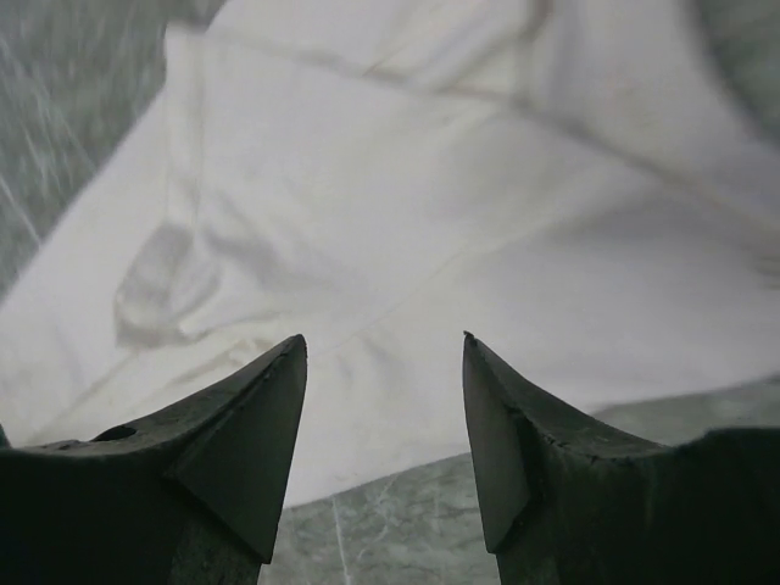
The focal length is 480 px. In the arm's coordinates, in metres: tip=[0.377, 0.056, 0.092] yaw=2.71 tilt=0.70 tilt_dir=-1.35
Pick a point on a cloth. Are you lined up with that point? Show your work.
Cloth: pixel (402, 232)
Going straight down, the gripper lands at: (473, 276)
Gap right in the picture ≈ -0.036 m
Gap up in the picture ≈ 0.018 m
Picture right, in the arm's axes = (cos(yaw), sin(yaw)) = (cos(2.71), sin(2.71)) = (-0.908, 0.418)
Picture up, in the arm's axes = (-sin(yaw), cos(yaw)) = (-0.418, -0.908)
Move = gap right × picture right + gap up × picture up = -0.036 × (-0.908, 0.418) + 0.018 × (-0.418, -0.908) = (0.025, -0.031) m
New position = tip + move = (0.377, 0.056) + (0.025, -0.031) = (0.402, 0.025) m
Length of the move = √(0.025² + (-0.031)²) = 0.040 m
Lined up (within 0.02 m)? 0.040 ≥ 0.02, so no
